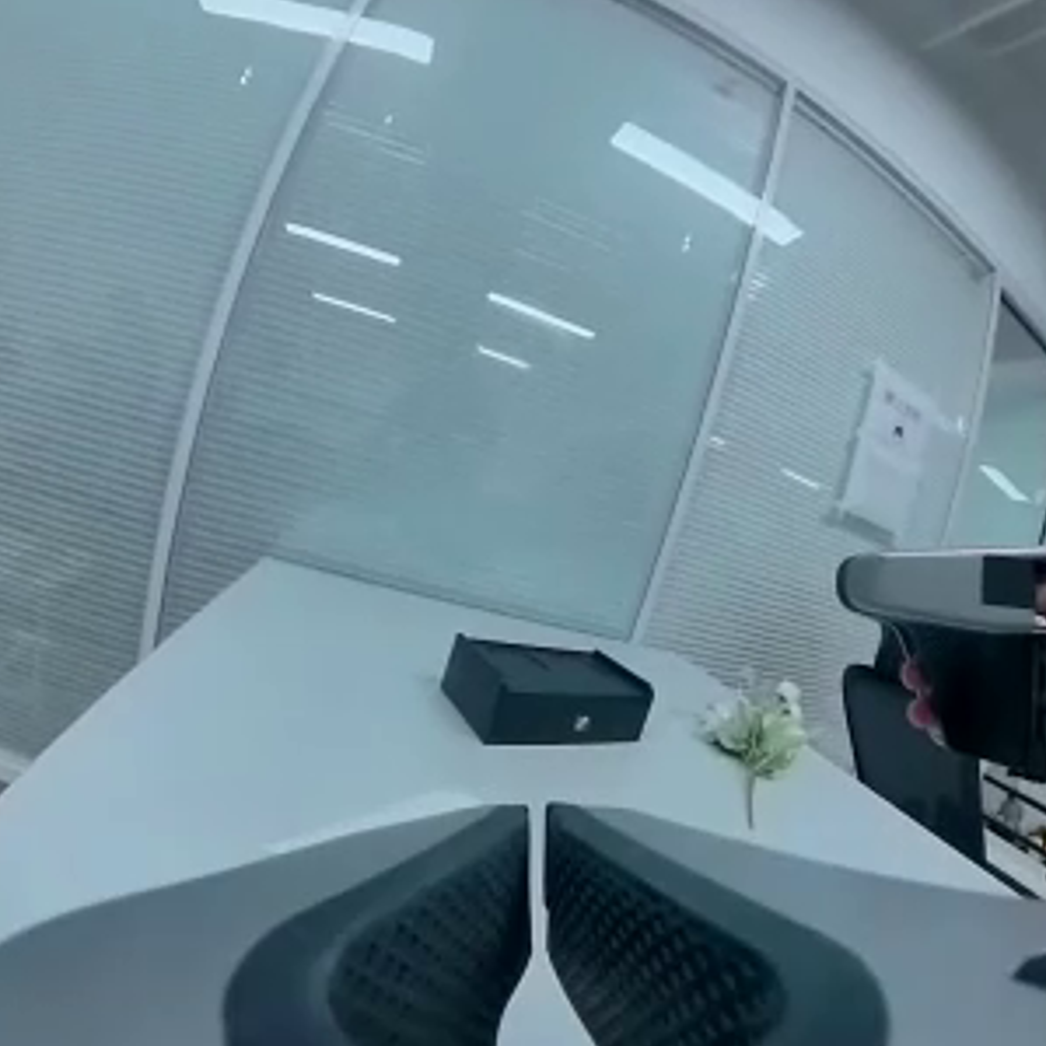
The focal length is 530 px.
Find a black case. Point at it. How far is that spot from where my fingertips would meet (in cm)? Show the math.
Where the fingertips would meet: at (573, 796), depth ~ 11.0 cm
Black case: at (547, 690), depth ~ 62.8 cm
Ahead = object depth - fingertip depth = 62.8 - 11.0 = 51.8 cm
Right of the fingertips ~ 0.5 cm
Down from the fingertips ~ 11.5 cm
Straight-line distance = sqrt(ahead**2 + right**2 + down**2) = sqrt(51.8**2 + 0.5**2 + 11.5**2) = 53.1 cm
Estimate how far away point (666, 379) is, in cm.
129.1
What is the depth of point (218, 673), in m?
0.542
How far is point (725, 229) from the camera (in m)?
1.273
